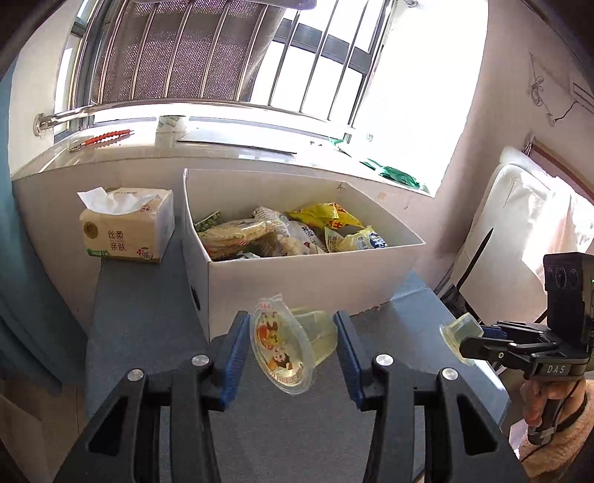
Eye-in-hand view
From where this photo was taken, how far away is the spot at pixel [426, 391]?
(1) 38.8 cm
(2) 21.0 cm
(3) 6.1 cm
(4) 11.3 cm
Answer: 3
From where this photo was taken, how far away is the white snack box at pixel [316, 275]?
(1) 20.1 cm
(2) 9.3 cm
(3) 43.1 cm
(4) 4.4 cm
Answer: 1
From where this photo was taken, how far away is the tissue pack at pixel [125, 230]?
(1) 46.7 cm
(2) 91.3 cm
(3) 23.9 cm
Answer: 3
